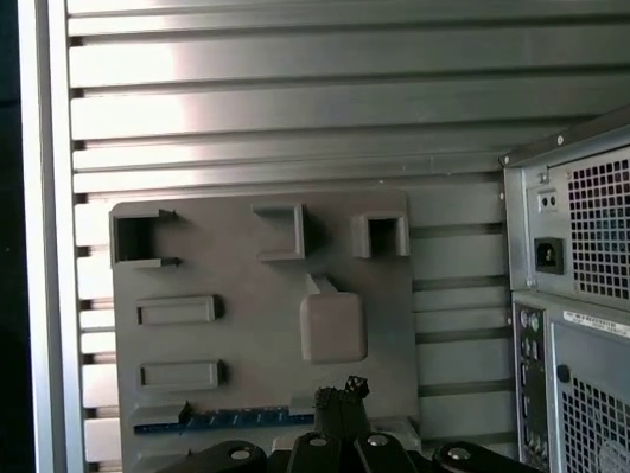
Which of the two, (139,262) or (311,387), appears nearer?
(139,262)

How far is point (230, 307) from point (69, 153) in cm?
16.7

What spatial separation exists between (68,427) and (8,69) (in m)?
1.153

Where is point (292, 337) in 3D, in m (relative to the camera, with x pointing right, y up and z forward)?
(-0.016, -0.073, 0.343)

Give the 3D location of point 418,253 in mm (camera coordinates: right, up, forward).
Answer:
(77, -12, 355)

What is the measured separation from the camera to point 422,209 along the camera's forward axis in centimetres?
35.5

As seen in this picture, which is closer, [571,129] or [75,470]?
[571,129]

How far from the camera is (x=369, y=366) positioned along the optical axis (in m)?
0.347

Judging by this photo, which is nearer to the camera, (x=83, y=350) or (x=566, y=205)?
(x=566, y=205)

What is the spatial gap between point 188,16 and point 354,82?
136 millimetres

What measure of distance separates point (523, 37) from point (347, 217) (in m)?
0.197

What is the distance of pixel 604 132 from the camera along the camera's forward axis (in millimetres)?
233

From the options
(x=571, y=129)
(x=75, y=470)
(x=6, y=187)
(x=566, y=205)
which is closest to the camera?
(x=571, y=129)

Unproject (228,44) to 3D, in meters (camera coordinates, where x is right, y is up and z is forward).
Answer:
(-0.065, 0.145, 0.350)

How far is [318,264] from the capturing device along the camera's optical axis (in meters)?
0.344

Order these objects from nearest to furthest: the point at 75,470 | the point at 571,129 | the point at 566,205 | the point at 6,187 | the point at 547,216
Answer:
1. the point at 571,129
2. the point at 566,205
3. the point at 547,216
4. the point at 75,470
5. the point at 6,187

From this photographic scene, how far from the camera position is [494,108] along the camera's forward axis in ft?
1.172

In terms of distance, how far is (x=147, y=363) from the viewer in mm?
335

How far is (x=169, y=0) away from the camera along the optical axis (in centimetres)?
34.9

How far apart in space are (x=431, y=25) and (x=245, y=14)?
0.467ft

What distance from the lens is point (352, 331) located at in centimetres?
20.7

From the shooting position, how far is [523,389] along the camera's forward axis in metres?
0.336

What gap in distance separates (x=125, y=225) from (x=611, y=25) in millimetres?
395
